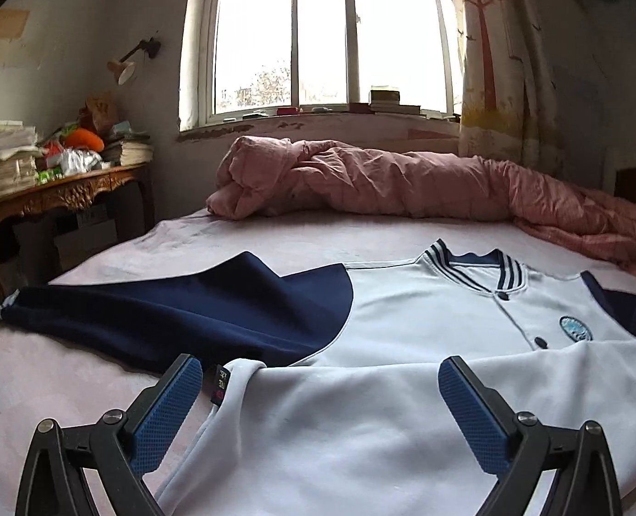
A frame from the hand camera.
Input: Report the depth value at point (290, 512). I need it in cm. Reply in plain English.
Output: About 9.7 cm.
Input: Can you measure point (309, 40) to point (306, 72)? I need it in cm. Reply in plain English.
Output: The distance is about 19.4 cm.
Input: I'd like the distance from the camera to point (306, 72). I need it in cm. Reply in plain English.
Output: Its depth is about 114.1 cm.
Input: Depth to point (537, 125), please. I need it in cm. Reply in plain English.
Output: Roughly 77.9 cm from the viewpoint.
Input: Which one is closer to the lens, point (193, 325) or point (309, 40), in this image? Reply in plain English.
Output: Point (193, 325) is in front.
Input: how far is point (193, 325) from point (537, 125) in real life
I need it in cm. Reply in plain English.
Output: Around 128.3 cm, point to point.
